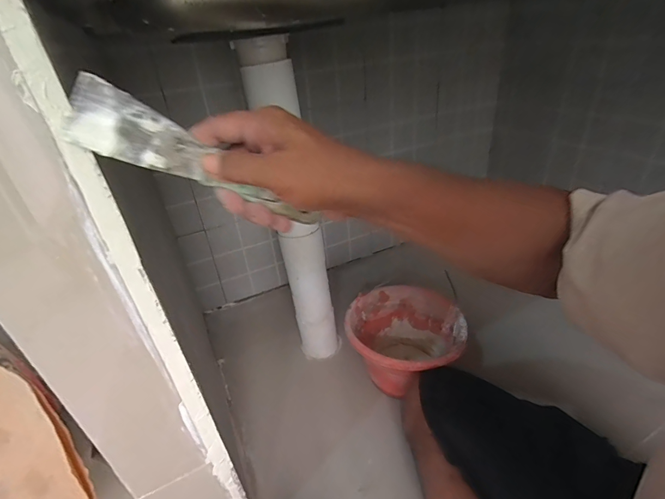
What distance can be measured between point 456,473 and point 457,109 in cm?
99.2

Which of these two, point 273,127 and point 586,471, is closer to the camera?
point 273,127

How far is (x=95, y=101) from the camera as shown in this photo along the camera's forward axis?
25.5 cm

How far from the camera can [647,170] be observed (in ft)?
3.07

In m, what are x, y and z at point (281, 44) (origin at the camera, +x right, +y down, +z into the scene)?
(-0.079, -0.320, 0.556)

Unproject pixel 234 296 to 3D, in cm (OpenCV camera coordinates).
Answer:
(-29.8, 14.3, 108.0)

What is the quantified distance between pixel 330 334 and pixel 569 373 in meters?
0.55

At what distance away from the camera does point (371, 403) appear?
30.09 inches

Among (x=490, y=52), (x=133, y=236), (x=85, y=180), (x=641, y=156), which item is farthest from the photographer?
(x=490, y=52)

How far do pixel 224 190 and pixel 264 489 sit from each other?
0.59 metres

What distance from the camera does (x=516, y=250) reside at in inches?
12.62

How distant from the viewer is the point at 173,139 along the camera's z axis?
0.28 m

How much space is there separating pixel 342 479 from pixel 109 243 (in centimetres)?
57.6

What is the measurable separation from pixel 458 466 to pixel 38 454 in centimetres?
60.1

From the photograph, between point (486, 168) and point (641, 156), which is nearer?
point (641, 156)

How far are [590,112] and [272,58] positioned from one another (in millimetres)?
879

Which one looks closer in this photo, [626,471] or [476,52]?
[626,471]

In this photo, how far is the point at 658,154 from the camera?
0.88 metres

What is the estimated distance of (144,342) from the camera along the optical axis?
34.9cm

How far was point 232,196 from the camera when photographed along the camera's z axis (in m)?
0.30

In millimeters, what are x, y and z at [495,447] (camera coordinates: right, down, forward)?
(247, 300, 540)

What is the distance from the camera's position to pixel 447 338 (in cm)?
80.4

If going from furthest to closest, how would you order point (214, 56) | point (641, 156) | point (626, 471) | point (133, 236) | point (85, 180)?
point (641, 156)
point (214, 56)
point (626, 471)
point (133, 236)
point (85, 180)
